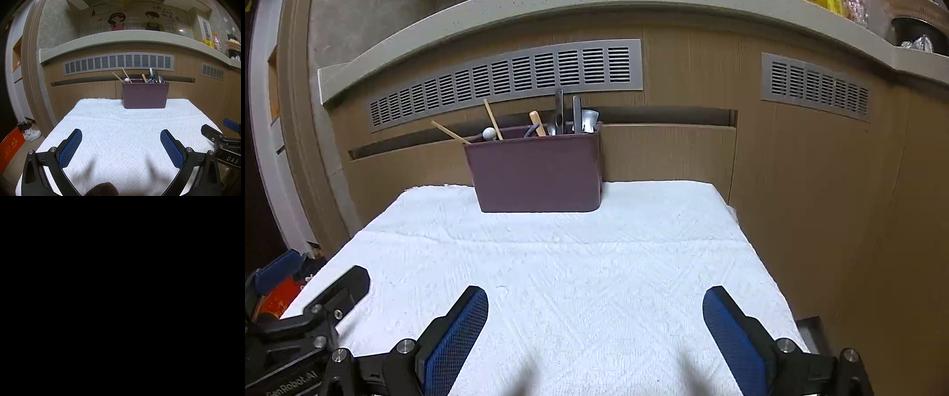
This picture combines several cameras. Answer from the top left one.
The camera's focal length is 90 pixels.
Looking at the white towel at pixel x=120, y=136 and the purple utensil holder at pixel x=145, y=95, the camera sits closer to the white towel.
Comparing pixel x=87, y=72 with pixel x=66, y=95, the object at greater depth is pixel x=66, y=95.
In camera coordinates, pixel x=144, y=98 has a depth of 349 millimetres.
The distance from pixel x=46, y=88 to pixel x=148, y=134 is 678 millimetres.
